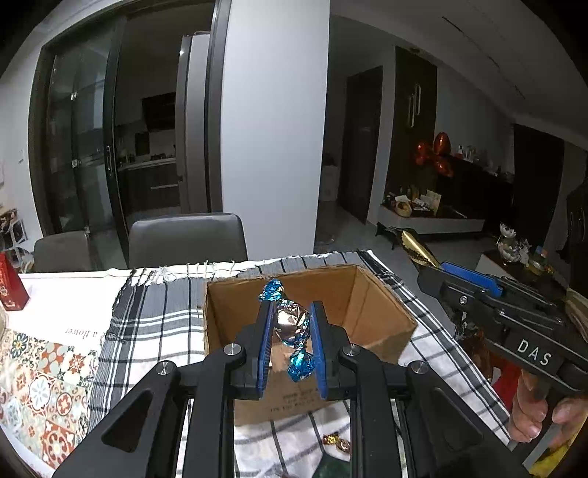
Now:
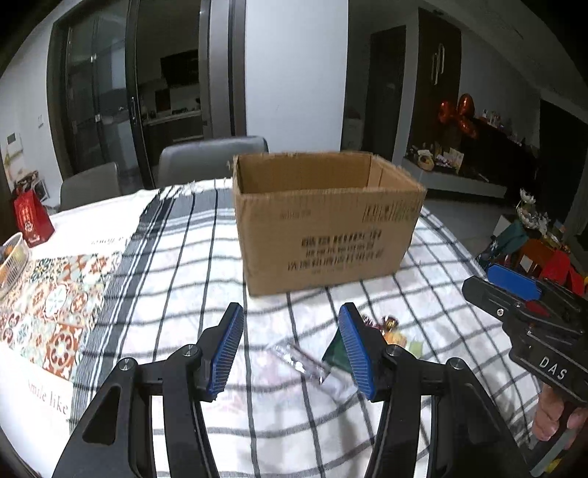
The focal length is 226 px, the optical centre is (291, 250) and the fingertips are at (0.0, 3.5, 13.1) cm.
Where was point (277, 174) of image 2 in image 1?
[252, 297]
